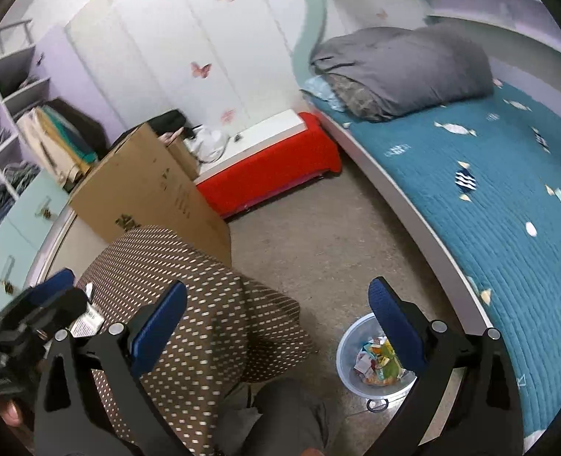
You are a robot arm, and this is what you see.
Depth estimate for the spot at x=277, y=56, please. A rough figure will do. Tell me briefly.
It's 105 cm away.

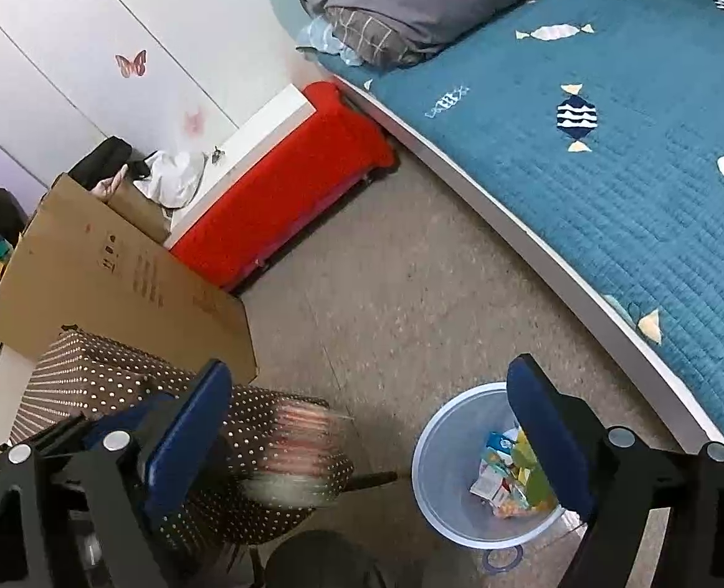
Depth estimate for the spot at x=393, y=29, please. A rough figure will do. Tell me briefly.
It's 67 cm away.

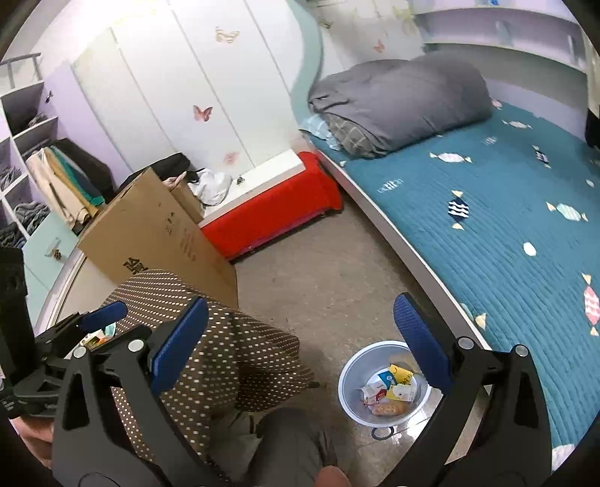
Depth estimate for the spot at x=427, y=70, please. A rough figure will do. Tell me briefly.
It's 74 cm away.

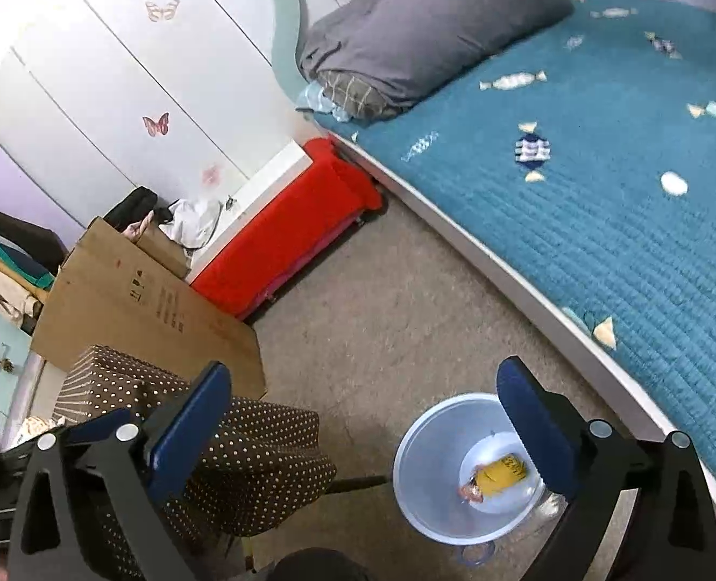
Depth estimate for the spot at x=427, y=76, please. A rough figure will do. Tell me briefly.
It's 70 cm away.

